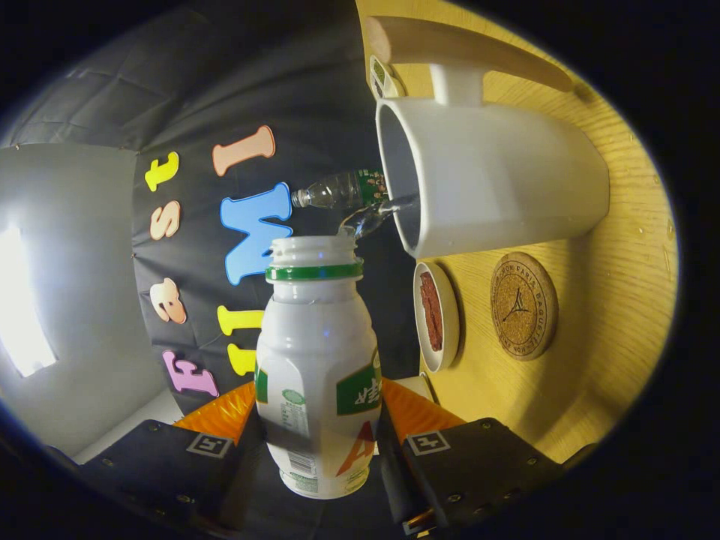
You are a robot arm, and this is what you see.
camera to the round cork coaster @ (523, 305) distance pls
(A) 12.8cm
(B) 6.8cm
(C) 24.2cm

(A) 12.8cm

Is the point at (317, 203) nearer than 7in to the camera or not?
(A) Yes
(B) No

(B) No

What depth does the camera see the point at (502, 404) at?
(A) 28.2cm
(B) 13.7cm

(B) 13.7cm

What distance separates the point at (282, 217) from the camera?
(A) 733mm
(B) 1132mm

(A) 733mm

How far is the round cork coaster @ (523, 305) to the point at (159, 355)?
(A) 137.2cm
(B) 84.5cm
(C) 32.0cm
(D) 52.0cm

(A) 137.2cm

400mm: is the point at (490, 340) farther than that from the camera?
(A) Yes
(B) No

(B) No

